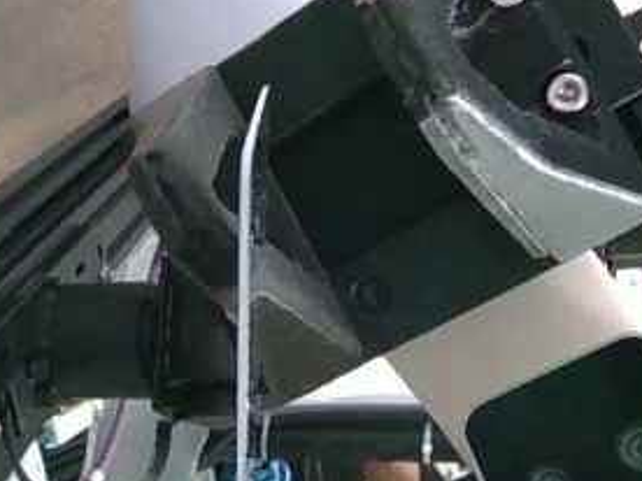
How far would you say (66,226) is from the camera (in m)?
0.53

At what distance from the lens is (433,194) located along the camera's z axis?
18.1 cm

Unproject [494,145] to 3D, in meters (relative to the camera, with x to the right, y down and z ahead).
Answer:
(0.022, -0.012, 0.123)

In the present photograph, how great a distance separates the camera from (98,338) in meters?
0.45

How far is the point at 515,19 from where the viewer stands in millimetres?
169

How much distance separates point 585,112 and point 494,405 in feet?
0.19

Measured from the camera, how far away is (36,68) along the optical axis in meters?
0.51

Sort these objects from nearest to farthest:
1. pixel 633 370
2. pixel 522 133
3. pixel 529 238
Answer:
pixel 522 133 → pixel 529 238 → pixel 633 370

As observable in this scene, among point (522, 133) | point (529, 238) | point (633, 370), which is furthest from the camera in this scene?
point (633, 370)

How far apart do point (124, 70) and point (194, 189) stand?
1.825 feet

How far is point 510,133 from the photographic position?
12.5 cm

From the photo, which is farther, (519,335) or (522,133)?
(519,335)

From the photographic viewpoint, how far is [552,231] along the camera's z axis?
15.4 centimetres

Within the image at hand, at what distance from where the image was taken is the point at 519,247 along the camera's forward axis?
17.5 cm

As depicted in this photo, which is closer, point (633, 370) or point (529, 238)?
point (529, 238)

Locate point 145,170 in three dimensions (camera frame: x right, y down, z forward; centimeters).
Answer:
(-2.4, -0.9, 12.5)

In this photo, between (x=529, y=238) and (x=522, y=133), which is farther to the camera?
(x=529, y=238)

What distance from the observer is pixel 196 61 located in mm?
738

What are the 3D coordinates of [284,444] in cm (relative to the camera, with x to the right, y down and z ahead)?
(-3.4, 19.4, 84.9)

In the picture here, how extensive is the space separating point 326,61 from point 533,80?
0.04 meters

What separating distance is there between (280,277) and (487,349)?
56mm

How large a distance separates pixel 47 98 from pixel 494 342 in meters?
0.40

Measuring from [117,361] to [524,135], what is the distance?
0.35 meters
